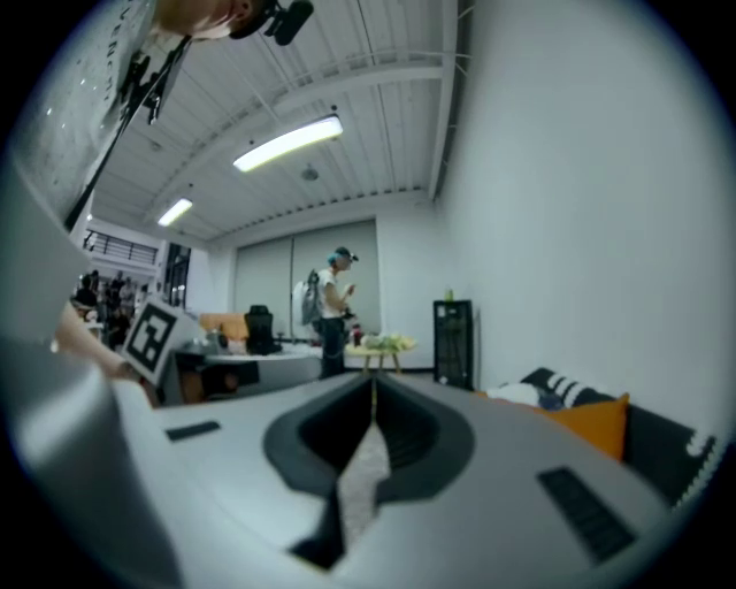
more distant of the point at column 434, row 161 / the point at column 429, row 308: the point at column 429, row 308
true distance the point at column 434, row 161 to the point at column 429, row 308: 2.0 m
line length the point at column 399, row 174 to the point at column 273, row 338: 3.5 m
the point at column 252, row 301 depth from viewpoint: 3.4 m
depth order the point at column 522, row 214 vs the point at column 273, row 338 - farther: the point at column 273, row 338
the point at column 478, row 198 distance from lens: 1.3 m
the point at column 399, row 174 observed depth: 2.3 m
